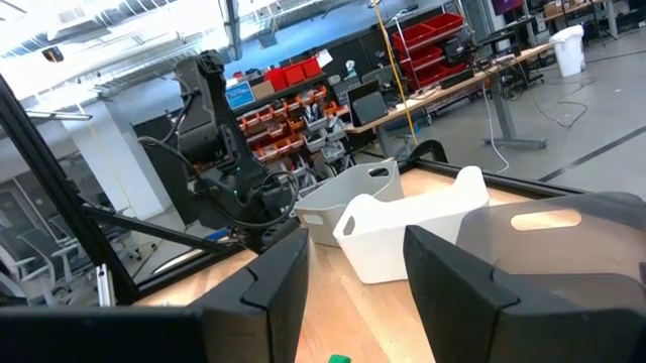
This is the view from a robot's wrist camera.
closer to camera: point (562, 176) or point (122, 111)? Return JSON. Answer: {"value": "point (562, 176)"}
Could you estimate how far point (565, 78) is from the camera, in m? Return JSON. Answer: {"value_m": 4.30}
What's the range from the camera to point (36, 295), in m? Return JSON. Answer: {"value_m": 2.93}
